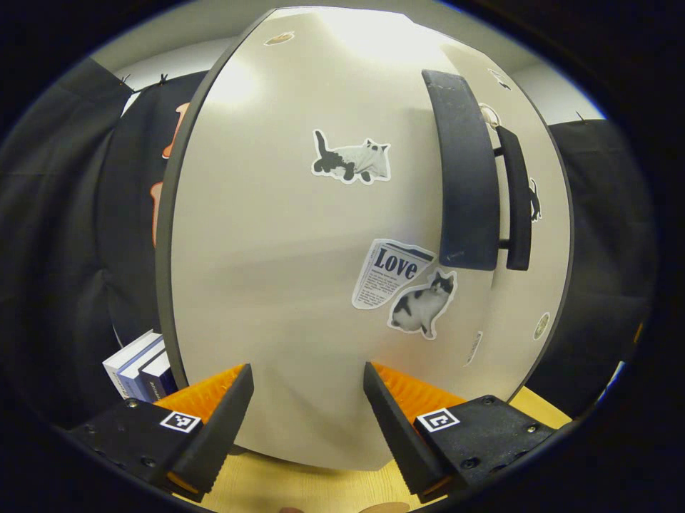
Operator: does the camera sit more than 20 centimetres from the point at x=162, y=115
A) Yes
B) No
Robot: A
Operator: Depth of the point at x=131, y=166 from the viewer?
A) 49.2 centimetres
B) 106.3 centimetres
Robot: A
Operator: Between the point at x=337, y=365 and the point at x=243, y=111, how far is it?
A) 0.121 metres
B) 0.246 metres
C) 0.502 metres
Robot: B
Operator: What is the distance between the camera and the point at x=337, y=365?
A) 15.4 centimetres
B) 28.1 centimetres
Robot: A
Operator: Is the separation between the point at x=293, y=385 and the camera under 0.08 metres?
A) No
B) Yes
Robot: A
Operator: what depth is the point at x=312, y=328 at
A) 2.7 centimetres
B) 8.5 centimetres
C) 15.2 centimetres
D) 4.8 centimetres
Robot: C
